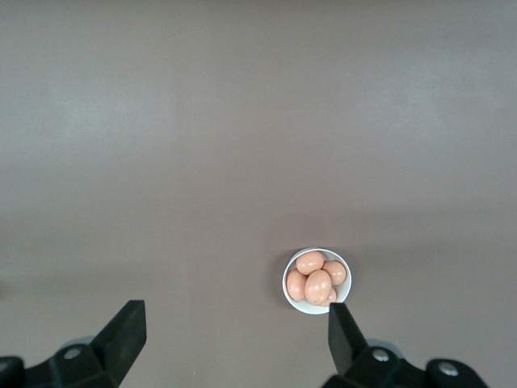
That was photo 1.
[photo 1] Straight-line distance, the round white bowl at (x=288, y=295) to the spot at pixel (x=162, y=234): twenty-five centimetres.
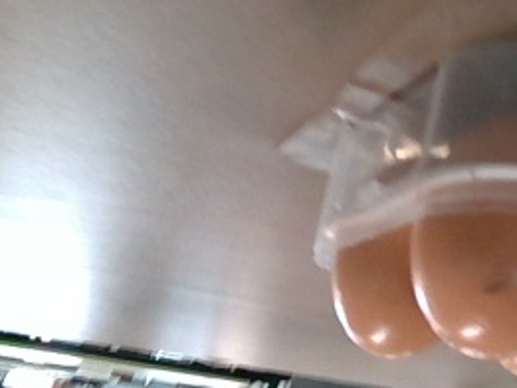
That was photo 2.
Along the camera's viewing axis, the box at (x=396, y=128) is nineteen centimetres out.
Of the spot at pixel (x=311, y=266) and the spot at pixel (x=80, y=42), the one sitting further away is the spot at pixel (x=311, y=266).
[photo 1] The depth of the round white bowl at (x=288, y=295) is fifty-four centimetres.
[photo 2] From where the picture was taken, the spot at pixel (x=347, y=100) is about twenty centimetres away.
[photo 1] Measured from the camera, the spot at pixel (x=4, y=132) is fifty-three centimetres away.
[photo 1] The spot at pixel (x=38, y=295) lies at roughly fifty-eight centimetres from the camera.
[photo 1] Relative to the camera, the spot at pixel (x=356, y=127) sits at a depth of fifty-four centimetres.
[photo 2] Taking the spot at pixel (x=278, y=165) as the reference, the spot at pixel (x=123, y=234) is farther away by fifteen centimetres.
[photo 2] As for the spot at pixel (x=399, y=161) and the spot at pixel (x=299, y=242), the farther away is the spot at pixel (x=299, y=242).
